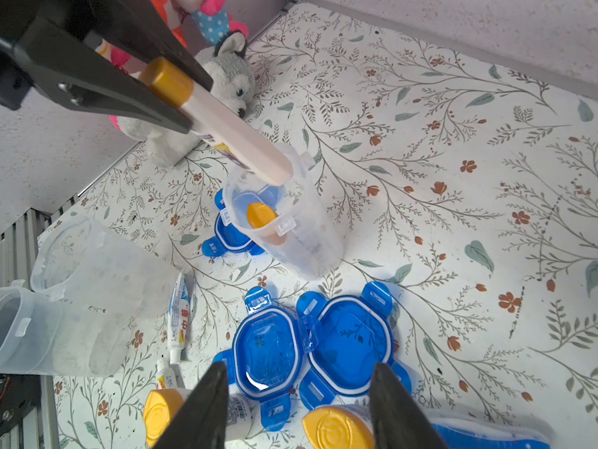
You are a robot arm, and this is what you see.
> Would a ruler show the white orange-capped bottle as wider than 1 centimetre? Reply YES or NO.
YES
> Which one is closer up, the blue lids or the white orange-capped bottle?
The white orange-capped bottle
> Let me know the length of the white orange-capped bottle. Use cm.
10.6 centimetres
